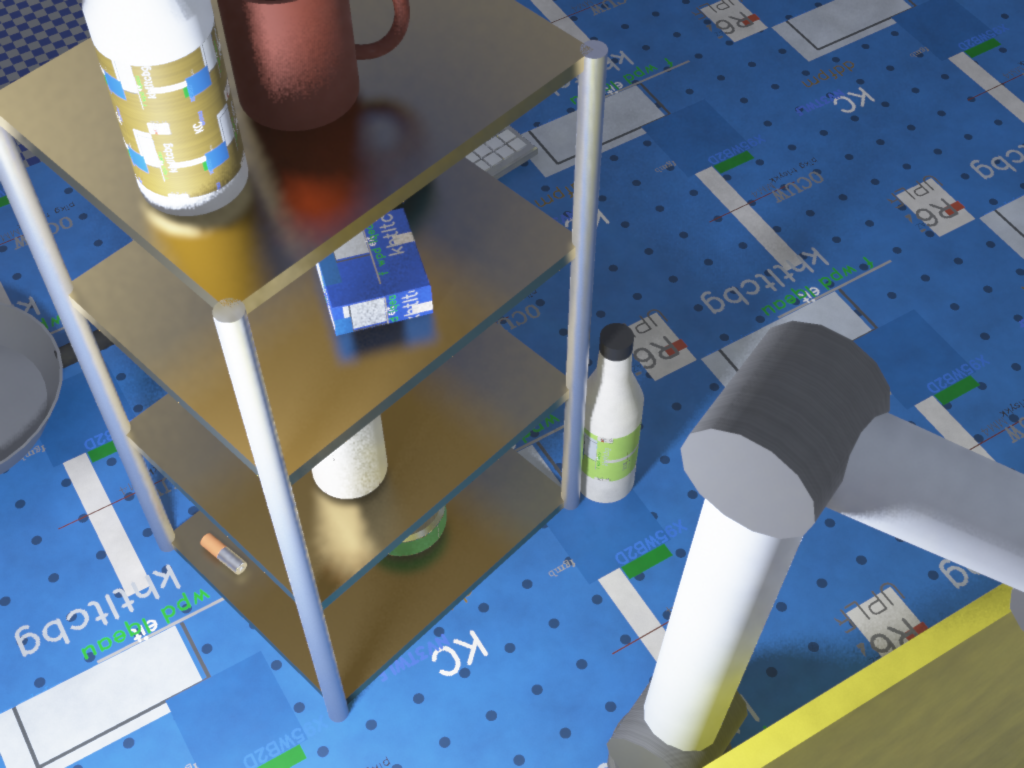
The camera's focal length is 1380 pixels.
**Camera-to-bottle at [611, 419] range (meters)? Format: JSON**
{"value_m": 1.26}

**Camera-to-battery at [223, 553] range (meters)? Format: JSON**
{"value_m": 1.32}

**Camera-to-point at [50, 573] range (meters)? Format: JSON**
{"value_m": 1.34}

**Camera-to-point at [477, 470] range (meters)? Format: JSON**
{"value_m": 1.17}

